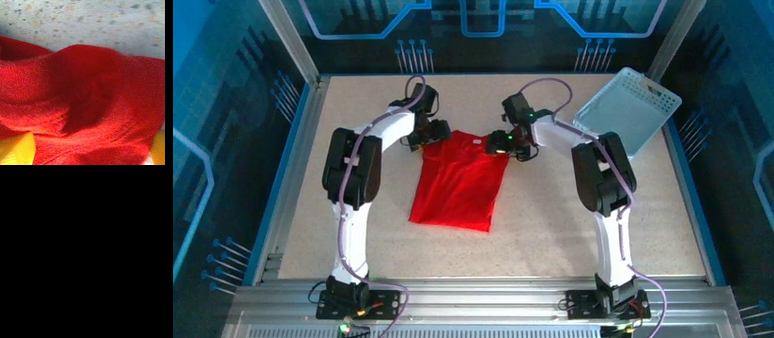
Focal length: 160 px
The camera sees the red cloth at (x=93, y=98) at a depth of 9cm.
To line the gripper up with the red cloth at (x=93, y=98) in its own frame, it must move 2cm up.
